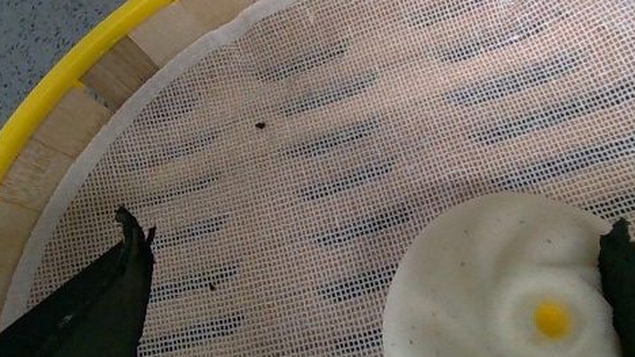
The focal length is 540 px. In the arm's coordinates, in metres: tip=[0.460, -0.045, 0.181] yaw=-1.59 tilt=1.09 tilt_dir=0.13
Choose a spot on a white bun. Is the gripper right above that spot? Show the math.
White bun: at (505, 349)
Where the gripper would land: (394, 302)
Error right in the image: about 0.022 m
Error up in the image: about -0.017 m
Image right, in the arm's axes = (cos(yaw), sin(yaw)) = (cos(-1.59), sin(-1.59)) = (-0.019, -1.000)
Image up, in the arm's axes = (-sin(yaw), cos(yaw)) = (1.000, -0.019)
Move = error right * image right + error up * image up = 0.022 * (-0.019, -1.000) + (-0.017) * (1.000, -0.019) = (-0.017, -0.022) m
New position = tip + move = (0.460, -0.045) + (-0.017, -0.022) = (0.443, -0.067) m
Distance to move = sqrt((-0.017)^2 + (-0.022)^2) = 0.028 m
Lined up (within 0.02 m)? 0.028 >= 0.02, so no
